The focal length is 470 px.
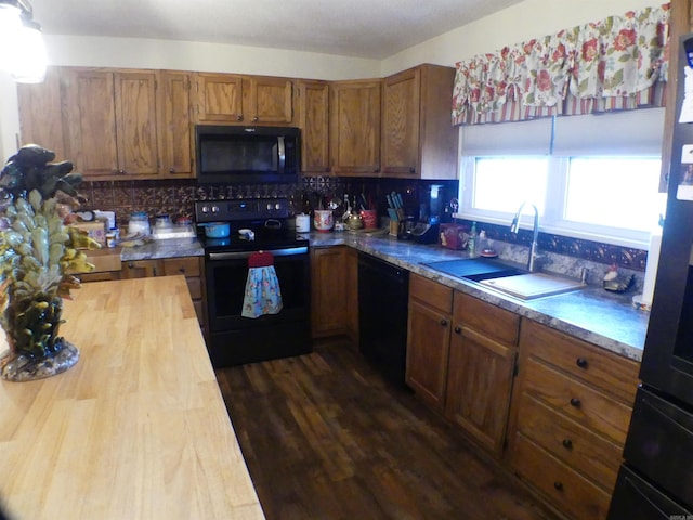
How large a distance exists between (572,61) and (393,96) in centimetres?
134

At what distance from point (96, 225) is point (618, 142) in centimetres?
310

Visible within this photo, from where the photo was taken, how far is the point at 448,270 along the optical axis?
2.54 m

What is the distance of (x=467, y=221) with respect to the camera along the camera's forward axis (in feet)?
10.3

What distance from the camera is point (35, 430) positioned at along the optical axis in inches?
39.5

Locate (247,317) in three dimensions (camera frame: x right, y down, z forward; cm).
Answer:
(-69, 40, 326)

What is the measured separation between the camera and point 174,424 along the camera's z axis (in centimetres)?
103

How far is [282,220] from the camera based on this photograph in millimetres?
3789

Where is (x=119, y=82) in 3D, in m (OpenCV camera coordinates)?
(-1.54, -1.20, 3.19)

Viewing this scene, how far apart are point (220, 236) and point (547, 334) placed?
2441 millimetres

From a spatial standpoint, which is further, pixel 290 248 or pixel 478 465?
pixel 290 248

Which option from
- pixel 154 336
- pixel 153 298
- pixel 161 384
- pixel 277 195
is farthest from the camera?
pixel 277 195

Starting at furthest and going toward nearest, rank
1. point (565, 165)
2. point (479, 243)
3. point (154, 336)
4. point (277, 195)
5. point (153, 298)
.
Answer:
point (277, 195)
point (479, 243)
point (565, 165)
point (153, 298)
point (154, 336)

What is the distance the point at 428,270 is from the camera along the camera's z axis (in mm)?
2527

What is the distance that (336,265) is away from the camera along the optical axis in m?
3.55

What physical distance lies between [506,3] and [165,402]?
268 centimetres

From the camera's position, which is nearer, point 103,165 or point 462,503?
point 462,503

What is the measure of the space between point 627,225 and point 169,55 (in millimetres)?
3216

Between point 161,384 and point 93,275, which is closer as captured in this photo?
point 161,384

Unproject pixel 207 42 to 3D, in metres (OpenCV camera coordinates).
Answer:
(-1.04, -1.63, 3.52)

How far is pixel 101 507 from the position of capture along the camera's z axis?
78 centimetres

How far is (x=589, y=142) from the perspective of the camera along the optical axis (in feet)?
7.40

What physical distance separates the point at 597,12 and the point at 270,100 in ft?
7.15
